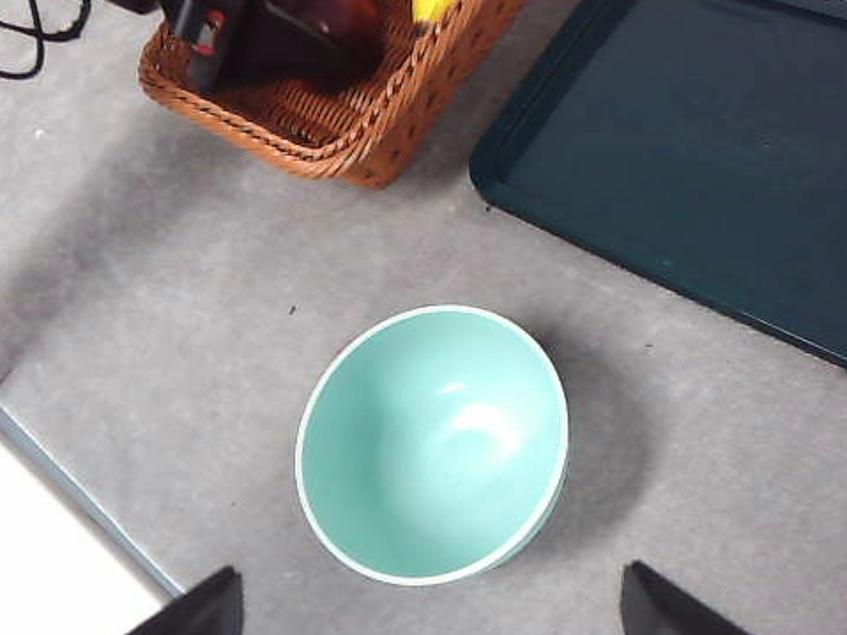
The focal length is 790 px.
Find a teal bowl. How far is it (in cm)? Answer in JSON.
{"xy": [428, 459], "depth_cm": 37.8}
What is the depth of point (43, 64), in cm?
61.7
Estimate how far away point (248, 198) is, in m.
0.487
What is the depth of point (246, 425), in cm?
42.9
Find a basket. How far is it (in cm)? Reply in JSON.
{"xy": [358, 135], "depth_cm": 38.9}
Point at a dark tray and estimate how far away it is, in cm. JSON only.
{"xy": [755, 144], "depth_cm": 37.1}
